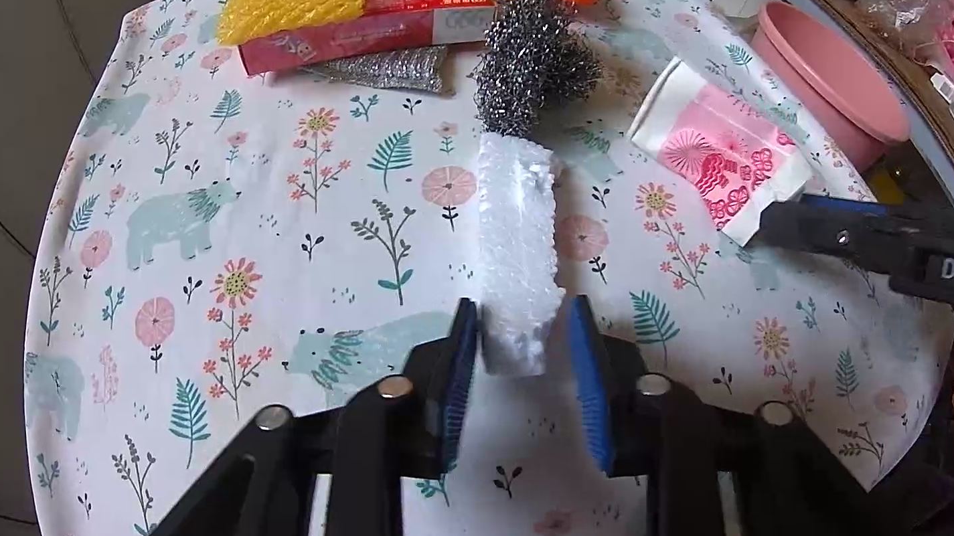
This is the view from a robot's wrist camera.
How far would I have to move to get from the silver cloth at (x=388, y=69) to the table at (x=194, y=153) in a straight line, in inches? 4.3
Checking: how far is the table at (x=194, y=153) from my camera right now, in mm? 154
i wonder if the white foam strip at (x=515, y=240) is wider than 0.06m no
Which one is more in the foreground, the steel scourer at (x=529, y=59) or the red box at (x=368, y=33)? steel scourer
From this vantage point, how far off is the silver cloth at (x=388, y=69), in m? 0.194
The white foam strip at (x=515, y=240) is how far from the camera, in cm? 14.4
